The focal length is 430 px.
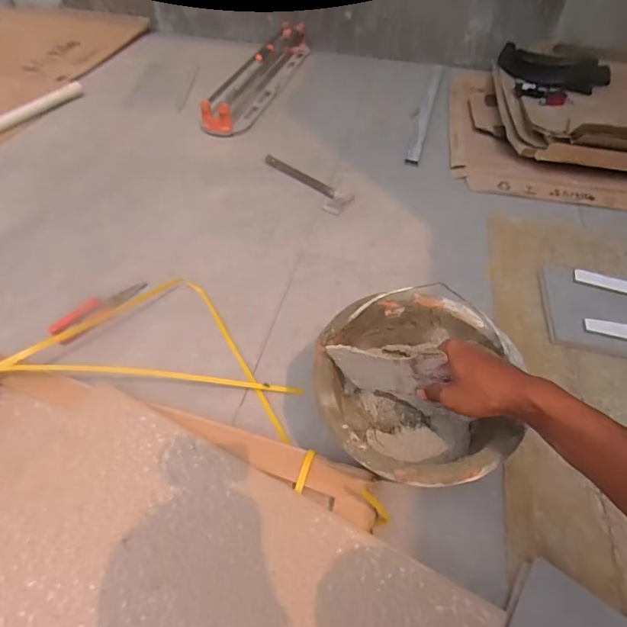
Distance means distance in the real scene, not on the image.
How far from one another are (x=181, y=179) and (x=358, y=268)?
1.554 ft

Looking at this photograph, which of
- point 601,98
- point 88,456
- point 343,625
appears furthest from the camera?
point 601,98

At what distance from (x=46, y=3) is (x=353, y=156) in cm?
157.6

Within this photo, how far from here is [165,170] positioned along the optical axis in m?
1.00

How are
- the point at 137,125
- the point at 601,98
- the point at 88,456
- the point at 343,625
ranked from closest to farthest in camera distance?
the point at 343,625
the point at 88,456
the point at 137,125
the point at 601,98

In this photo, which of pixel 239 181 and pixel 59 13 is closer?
pixel 239 181

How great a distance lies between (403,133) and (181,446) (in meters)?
1.00

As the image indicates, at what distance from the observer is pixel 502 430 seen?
17.92 inches

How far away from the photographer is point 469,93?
135.2cm

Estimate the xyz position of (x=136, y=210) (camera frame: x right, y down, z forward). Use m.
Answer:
(-0.374, -0.217, 0.908)

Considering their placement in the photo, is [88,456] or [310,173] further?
[310,173]

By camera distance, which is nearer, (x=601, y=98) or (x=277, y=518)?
(x=277, y=518)

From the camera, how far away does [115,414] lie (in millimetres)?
603

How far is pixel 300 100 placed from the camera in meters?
1.33

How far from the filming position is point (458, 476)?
42.7 cm

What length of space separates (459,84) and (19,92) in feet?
4.53

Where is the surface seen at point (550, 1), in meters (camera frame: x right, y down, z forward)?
(0.754, -0.991, 1.363)

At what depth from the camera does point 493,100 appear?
4.291 feet

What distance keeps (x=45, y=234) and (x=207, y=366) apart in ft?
1.45

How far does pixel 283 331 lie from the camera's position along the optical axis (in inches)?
28.94

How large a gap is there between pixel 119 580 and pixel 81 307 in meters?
0.45

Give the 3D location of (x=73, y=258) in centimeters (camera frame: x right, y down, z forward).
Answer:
(-45.0, -10.4, 80.4)

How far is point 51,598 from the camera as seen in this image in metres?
0.46
